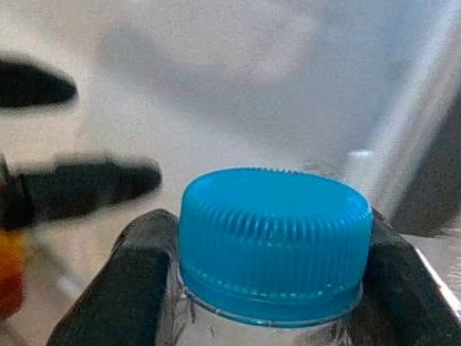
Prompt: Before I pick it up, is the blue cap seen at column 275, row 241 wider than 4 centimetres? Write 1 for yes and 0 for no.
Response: 0

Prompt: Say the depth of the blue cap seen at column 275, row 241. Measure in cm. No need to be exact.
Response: 6

